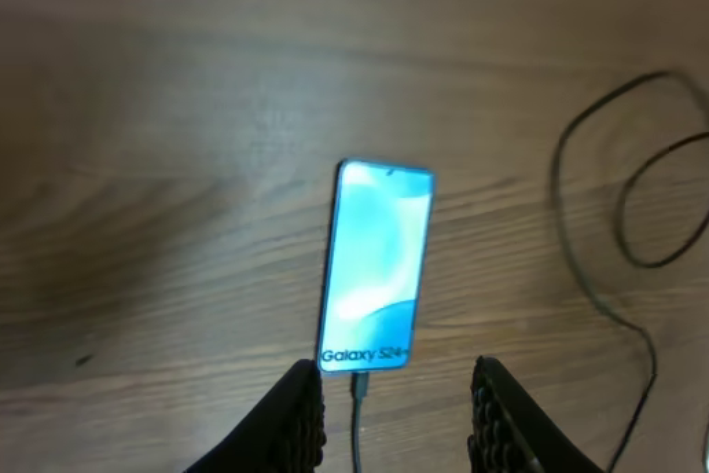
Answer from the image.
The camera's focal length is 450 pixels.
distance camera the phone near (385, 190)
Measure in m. 0.326 meters.
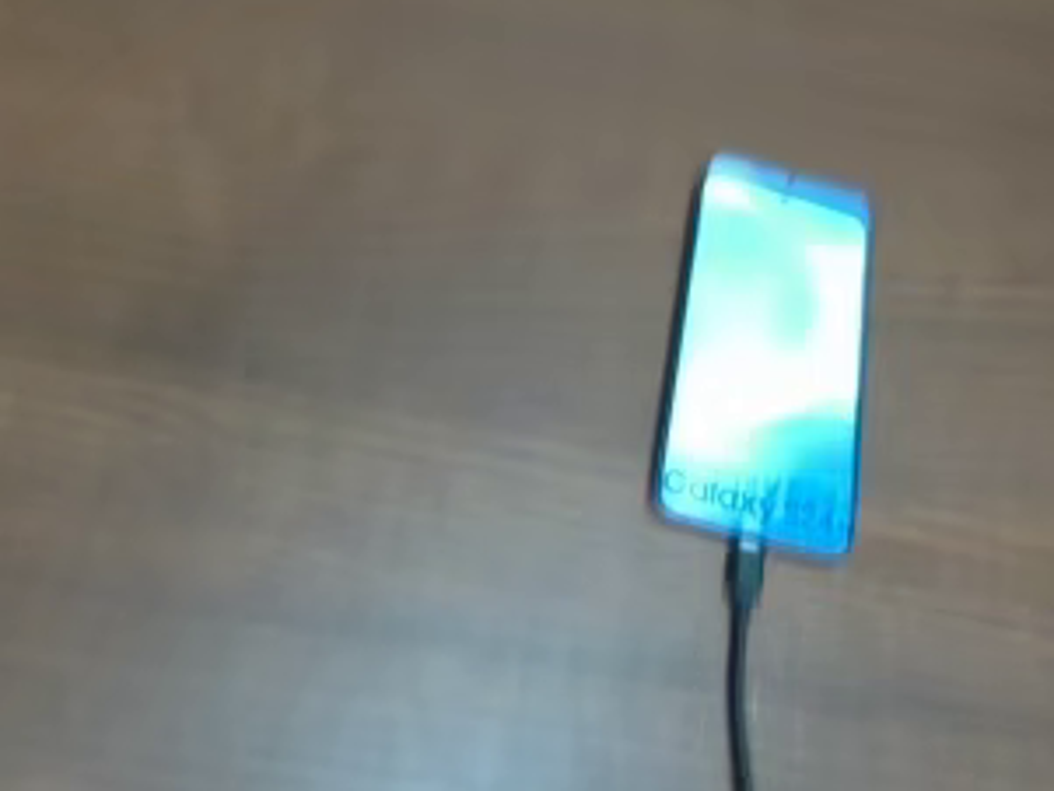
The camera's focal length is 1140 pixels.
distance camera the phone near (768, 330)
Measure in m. 0.447 meters.
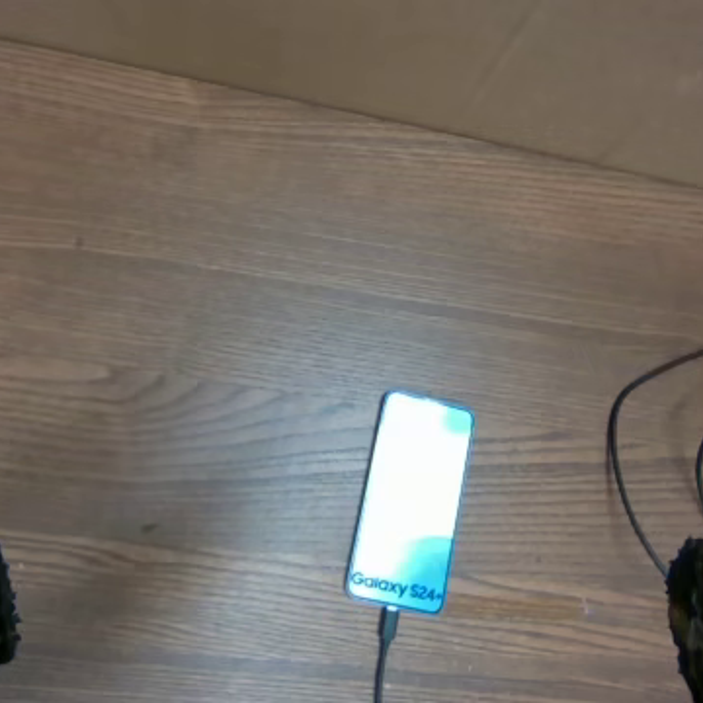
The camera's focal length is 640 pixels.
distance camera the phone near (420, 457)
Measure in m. 0.494 meters.
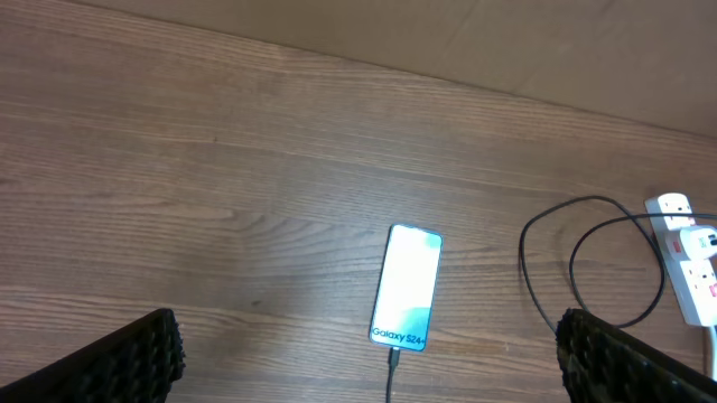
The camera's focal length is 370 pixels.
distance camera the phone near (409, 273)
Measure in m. 0.491 meters.
